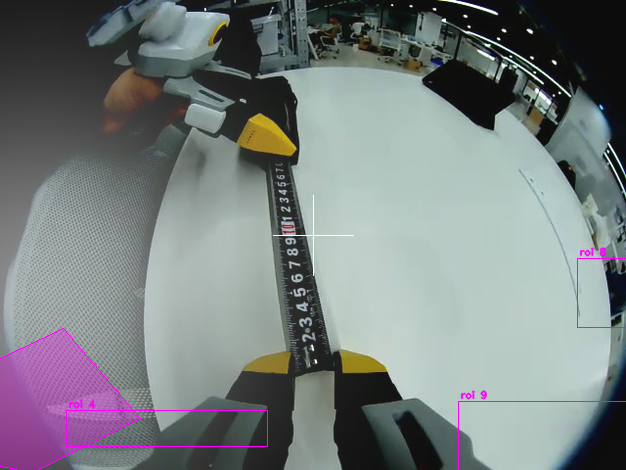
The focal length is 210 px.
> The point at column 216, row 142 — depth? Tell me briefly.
It's 24.2 centimeters away.
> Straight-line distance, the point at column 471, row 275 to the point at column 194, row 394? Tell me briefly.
It's about 25.2 centimeters.
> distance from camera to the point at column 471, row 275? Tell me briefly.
It's about 14.6 centimeters away.
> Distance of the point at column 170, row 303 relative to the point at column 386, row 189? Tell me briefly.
Close to 22.5 centimeters.
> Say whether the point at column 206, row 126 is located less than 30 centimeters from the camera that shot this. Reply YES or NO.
YES
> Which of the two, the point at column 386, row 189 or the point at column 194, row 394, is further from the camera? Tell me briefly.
That would be the point at column 386, row 189.
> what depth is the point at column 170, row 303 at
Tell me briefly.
Somewhere near 14.3 centimeters.
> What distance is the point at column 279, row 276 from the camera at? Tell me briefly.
Roughly 13.5 centimeters.
